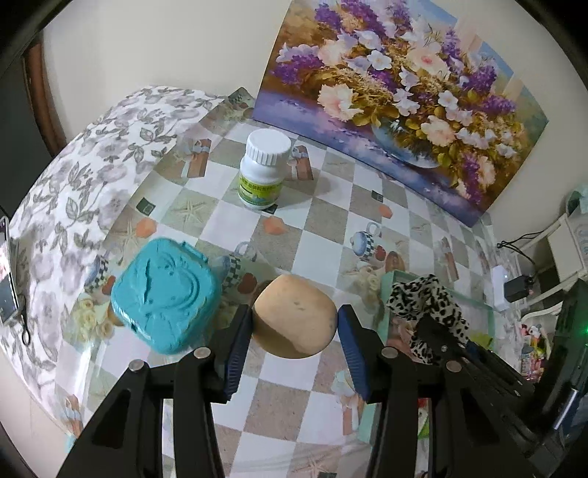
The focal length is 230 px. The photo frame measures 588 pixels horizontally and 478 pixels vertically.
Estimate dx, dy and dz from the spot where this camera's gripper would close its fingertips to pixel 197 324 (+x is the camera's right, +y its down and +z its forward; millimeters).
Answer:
(-71, 18, 20)

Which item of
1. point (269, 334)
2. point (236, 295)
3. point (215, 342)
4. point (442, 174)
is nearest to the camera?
point (215, 342)

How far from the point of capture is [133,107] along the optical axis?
1.142 ft

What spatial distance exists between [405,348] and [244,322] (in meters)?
0.228

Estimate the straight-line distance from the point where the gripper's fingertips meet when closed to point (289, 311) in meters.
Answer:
0.021

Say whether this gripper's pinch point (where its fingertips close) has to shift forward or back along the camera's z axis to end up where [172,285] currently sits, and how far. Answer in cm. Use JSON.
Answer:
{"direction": "forward", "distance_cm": 2.0}

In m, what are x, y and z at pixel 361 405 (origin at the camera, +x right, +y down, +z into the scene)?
(0.085, 0.188, 0.223)

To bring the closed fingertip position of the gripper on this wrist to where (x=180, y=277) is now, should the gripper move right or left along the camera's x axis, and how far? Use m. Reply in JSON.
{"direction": "left", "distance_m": 0.084}

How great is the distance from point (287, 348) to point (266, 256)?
0.177m

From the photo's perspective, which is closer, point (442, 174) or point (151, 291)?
point (151, 291)

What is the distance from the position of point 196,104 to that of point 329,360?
1.780 feet

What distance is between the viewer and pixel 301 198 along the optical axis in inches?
13.20

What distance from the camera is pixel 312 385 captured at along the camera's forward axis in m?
0.224

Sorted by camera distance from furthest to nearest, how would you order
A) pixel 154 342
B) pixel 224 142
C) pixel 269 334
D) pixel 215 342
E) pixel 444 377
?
pixel 224 142 > pixel 154 342 > pixel 269 334 > pixel 215 342 > pixel 444 377

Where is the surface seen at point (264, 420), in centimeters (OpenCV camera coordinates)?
(-3.1, 18.1, 19.4)

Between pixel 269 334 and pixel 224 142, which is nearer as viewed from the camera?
pixel 269 334

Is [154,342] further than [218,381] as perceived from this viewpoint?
Yes

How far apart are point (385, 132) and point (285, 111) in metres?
0.196

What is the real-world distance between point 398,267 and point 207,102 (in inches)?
20.17

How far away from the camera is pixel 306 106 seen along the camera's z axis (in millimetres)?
361

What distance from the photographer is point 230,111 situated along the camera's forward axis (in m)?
0.385

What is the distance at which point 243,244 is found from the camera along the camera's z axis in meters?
0.279

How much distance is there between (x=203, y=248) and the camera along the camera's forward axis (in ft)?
0.860

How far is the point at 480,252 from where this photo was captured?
0.422 meters

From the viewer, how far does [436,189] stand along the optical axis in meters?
0.416

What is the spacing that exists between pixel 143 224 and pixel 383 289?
1.102 ft

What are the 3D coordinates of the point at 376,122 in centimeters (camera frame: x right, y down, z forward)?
(15.8, -24.6, 35.4)
